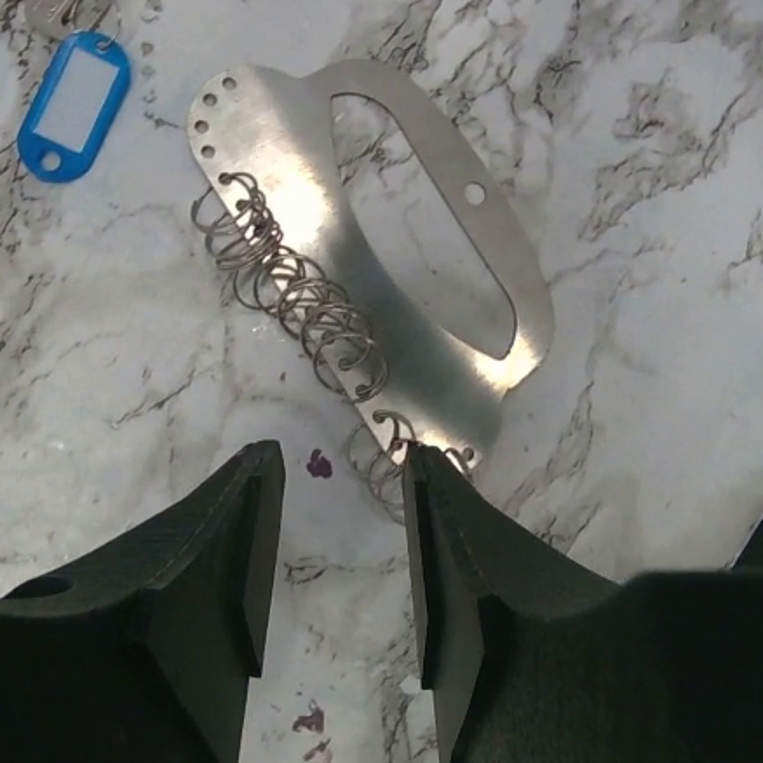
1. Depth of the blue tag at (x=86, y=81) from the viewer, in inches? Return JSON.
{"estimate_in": 8}
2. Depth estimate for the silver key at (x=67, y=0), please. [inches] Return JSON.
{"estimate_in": 8}
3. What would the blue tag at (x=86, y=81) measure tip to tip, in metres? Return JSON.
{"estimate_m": 0.05}
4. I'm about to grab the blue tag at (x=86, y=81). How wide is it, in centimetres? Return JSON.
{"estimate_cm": 2}
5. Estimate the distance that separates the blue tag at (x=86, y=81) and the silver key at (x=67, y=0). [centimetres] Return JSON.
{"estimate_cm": 3}
